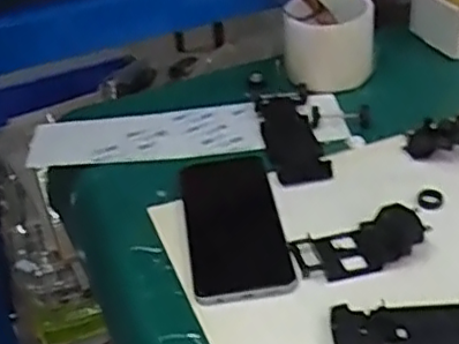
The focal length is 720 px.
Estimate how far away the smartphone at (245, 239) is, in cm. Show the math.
Edge pixels: (227, 159), (247, 299)
Actual size parallel to the image plane: about 11.3 cm
Size in the image = sqrt((247 - 227)^2 + (299 - 159)^2) = 141 px
Depth = focal length * actual size / size in the image = 720 * 11.3 / 141 = 57.7 cm
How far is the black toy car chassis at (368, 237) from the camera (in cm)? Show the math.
Edge pixels: (301, 275), (429, 227)
Actual size parallel to the image plane: about 10.0 cm
Size in the image = sqrt((429 - 301)^2 + (275 - 227)^2) = 137 px
Depth = focal length * actual size / size in the image = 720 * 10.0 / 137 = 52.6 cm
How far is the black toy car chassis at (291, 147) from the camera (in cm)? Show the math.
Edge pixels: (273, 98), (311, 182)
Actual size parallel to the image plane: about 8.3 cm
Size in the image = sqrt((311 - 273)^2 + (182 - 98)^2) = 92 px
Depth = focal length * actual size / size in the image = 720 * 8.3 / 92 = 65.0 cm
